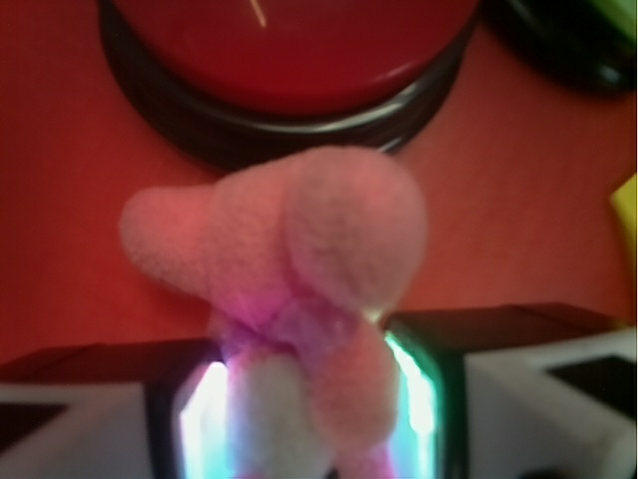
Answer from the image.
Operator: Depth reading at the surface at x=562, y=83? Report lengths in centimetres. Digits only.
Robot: 10.6
